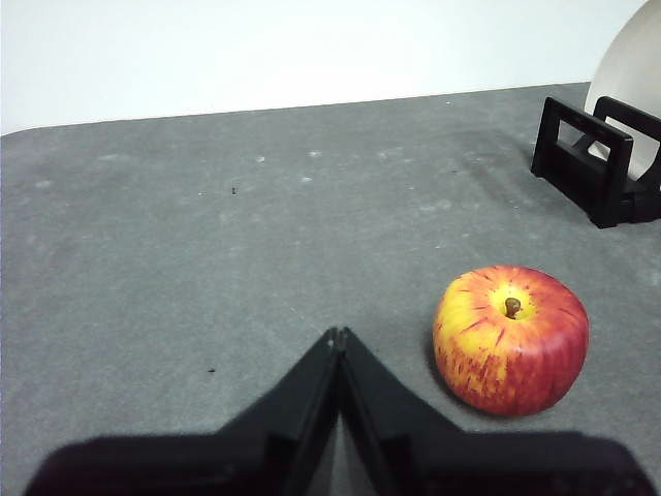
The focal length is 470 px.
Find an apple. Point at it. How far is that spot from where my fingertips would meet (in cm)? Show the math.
Where the fingertips would meet: pixel (341, 361), depth ≈ 12.3 cm
Apple: pixel (511, 339), depth ≈ 21.1 cm
Ahead = object depth - fingertip depth = 21.1 - 12.3 = 8.8 cm
Right of the fingertips ≈ 7.7 cm
Down from the fingertips ≈ 1.1 cm
Total distance = √(ahead² + right² + down²) = √(8.8² + 7.7² + 1.1²) = 11.7 cm
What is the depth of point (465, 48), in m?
0.698
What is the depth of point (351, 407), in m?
0.098
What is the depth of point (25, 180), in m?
0.513
